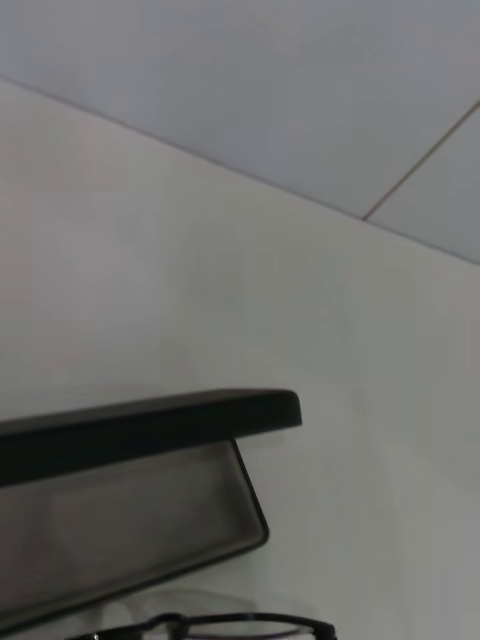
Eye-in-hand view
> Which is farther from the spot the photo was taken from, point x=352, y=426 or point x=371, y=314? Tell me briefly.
Of point x=352, y=426 and point x=371, y=314, the more distant from the viewpoint is point x=371, y=314.
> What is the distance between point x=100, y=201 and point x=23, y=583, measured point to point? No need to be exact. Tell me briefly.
The Euclidean distance from point x=100, y=201 to point x=23, y=583 measures 223 millimeters.
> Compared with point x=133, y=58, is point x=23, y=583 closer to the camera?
yep
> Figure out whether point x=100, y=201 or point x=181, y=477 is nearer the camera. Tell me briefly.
Comparing point x=181, y=477 and point x=100, y=201, the smaller distance from the camera belongs to point x=181, y=477.
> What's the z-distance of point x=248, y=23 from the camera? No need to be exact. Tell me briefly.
Looking through the camera, point x=248, y=23 is about 375 millimeters away.
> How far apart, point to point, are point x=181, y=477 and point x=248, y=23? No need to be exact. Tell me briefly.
Measured point to point, point x=181, y=477 and point x=248, y=23 are 270 millimeters apart.
